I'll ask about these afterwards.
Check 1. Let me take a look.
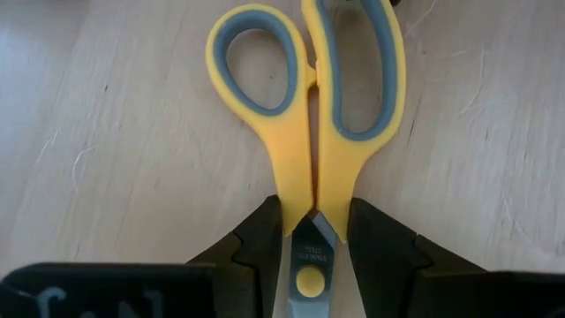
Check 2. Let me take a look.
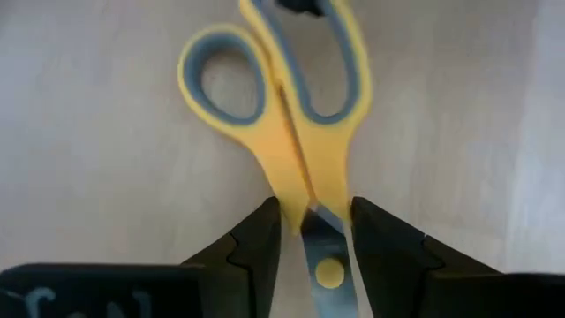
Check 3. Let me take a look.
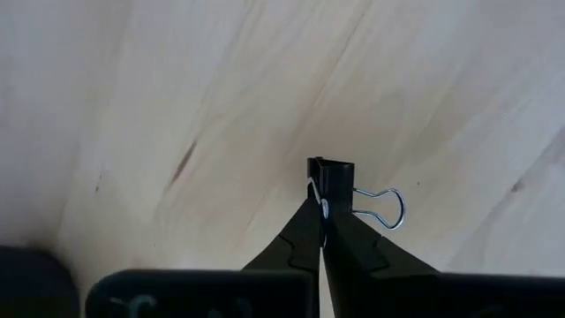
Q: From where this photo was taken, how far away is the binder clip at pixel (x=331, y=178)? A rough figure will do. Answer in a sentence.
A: The camera is 0.10 m from the binder clip at pixel (x=331, y=178).
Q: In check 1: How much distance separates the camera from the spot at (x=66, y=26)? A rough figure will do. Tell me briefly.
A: Approximately 0.12 m.
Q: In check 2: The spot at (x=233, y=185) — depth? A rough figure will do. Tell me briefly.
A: 0.12 m from the camera.
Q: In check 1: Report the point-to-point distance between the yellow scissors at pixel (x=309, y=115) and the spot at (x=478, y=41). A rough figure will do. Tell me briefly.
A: Best guess: 0.07 m.
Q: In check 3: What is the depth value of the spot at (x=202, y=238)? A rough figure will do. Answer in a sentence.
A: I'd say 0.15 m.
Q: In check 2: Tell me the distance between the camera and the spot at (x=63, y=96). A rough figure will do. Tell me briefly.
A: About 0.12 m from the camera.
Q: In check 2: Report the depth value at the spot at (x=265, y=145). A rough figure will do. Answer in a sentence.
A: It's 0.11 m away.
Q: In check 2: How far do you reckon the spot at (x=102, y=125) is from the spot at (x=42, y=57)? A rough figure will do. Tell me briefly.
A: Roughly 0.04 m.
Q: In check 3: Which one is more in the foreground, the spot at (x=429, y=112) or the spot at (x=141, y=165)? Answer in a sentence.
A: The spot at (x=429, y=112) is nearer the lens.
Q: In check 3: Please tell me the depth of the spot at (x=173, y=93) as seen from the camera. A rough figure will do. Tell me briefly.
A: Maybe 0.13 m.
